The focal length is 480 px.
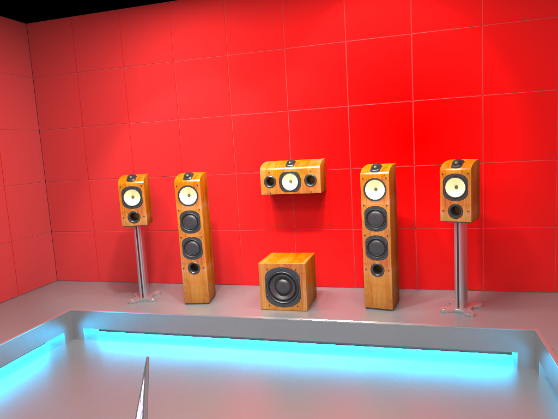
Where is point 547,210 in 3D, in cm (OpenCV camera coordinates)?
(199, 1, 358)

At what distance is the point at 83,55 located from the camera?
14.6 feet

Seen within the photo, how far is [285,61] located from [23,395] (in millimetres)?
3043

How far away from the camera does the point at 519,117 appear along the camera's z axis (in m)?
3.55

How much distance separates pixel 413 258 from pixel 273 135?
60.2 inches

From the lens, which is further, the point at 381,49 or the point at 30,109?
the point at 30,109

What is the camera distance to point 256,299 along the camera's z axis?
3.91 metres

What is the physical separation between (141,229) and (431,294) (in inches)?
94.5

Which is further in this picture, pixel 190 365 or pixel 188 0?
pixel 188 0

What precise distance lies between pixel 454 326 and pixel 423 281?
2.67 ft

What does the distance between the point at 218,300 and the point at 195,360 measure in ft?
2.07

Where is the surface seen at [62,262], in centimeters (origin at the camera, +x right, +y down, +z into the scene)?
(-217, 53, 484)

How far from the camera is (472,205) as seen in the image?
319 centimetres

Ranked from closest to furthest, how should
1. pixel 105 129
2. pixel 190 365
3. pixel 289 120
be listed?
1. pixel 190 365
2. pixel 289 120
3. pixel 105 129

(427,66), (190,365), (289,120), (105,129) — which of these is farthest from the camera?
(105,129)

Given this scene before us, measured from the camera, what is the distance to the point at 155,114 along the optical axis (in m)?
4.34

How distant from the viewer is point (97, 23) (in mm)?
4366

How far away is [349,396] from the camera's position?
2.80m

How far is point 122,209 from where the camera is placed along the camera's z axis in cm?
390

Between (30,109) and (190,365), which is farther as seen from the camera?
(30,109)

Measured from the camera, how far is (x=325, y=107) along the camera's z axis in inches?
154

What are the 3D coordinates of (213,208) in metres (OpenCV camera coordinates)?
(-0.59, -0.01, 4.31)

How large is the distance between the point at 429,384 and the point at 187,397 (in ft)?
4.76
